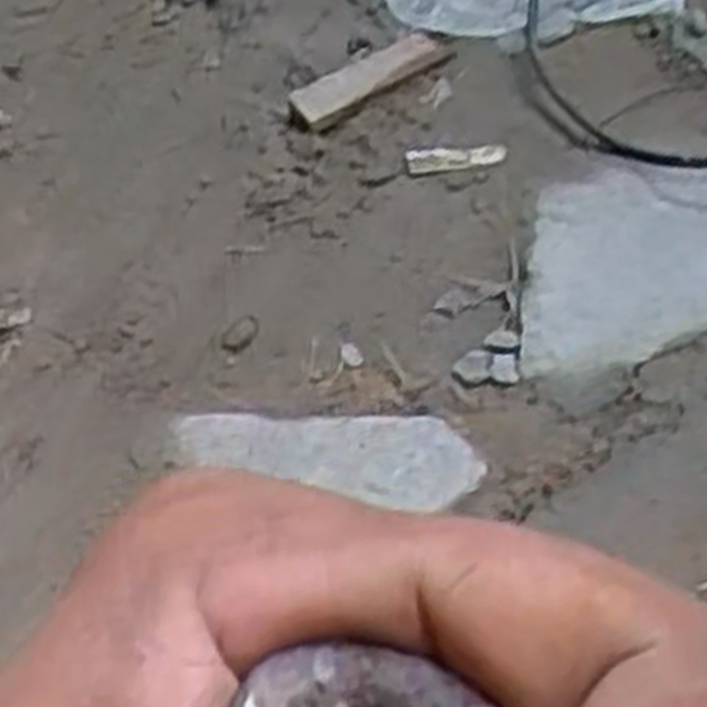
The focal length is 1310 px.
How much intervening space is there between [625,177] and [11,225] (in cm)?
35.5

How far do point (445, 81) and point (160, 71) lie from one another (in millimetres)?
182

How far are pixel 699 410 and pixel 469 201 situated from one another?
196 millimetres

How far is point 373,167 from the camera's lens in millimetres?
777

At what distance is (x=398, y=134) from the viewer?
2.606ft

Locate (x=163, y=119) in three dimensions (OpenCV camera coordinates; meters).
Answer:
(-0.117, -0.144, 0.809)

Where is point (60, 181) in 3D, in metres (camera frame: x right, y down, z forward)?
(-0.174, -0.102, 0.775)

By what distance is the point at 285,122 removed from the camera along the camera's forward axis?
79.7cm

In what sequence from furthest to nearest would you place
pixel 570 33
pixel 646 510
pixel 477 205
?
pixel 570 33 → pixel 477 205 → pixel 646 510

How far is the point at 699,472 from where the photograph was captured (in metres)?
0.615

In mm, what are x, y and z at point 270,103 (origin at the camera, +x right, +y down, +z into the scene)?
(-51, -153, 808)

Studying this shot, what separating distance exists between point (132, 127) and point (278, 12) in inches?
5.51

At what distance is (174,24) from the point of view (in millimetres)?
871

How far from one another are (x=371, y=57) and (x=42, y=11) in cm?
23.2

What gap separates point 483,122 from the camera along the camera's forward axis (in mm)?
799

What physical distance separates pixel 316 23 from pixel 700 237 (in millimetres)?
304

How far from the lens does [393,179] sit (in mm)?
774

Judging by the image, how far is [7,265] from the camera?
72.0 centimetres

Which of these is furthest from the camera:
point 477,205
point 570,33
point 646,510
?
point 570,33

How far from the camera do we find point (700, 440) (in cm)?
62.9

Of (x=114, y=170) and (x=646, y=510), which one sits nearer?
(x=646, y=510)

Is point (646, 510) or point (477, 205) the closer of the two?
point (646, 510)
